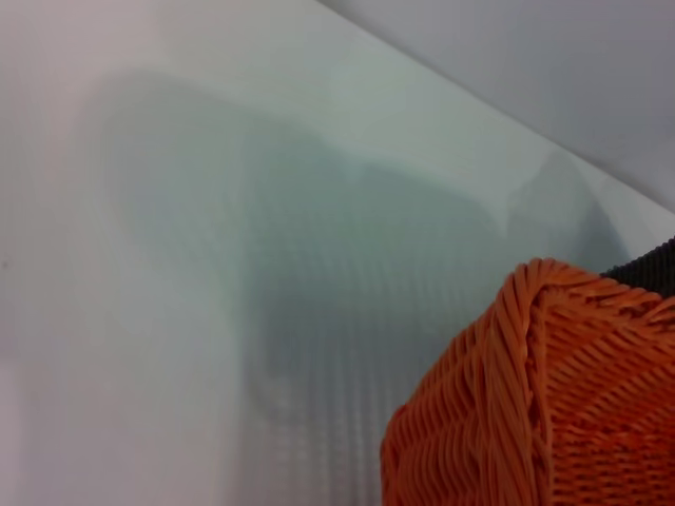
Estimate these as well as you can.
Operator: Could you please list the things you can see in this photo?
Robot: Wicker basket, pale surface, dark ribbed object, shadows
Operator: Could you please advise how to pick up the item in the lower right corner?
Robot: Grip its rim gently
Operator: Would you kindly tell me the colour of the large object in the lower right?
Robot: It is orange-red.
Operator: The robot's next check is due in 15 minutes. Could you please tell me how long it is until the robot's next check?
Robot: 15 minutes
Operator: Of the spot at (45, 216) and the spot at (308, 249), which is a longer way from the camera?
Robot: the spot at (308, 249)
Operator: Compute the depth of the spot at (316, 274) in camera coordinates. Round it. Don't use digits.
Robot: thirty-two centimetres
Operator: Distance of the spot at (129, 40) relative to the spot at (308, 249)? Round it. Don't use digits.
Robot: thirteen centimetres
